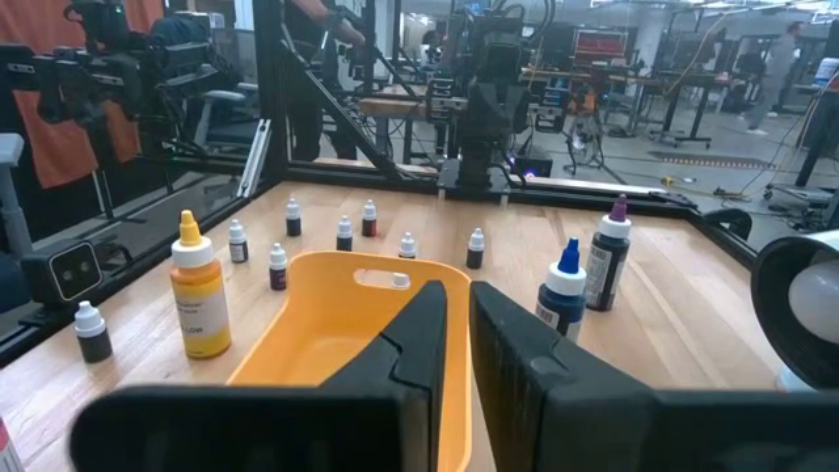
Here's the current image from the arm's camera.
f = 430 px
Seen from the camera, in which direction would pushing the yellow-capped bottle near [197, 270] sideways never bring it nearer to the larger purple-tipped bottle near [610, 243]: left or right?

Left.

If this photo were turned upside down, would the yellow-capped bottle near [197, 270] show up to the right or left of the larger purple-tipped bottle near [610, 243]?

Right.

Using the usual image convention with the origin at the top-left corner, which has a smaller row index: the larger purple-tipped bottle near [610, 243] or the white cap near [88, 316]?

The larger purple-tipped bottle.

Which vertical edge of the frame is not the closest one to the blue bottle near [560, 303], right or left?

Left.

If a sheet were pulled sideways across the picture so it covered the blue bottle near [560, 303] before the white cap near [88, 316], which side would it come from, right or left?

Right.

